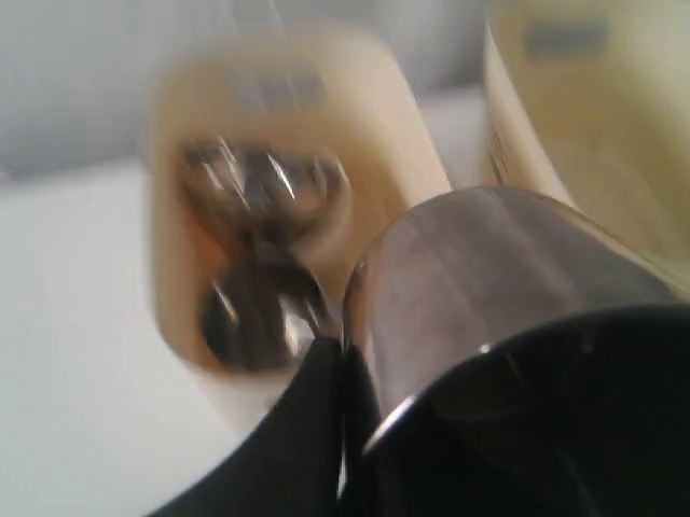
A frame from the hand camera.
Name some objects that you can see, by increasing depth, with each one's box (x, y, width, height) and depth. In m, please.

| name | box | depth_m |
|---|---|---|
| beige plastic bin | [150, 28, 300, 344] | 0.426 |
| beige plastic bin | [485, 0, 205, 291] | 0.481 |

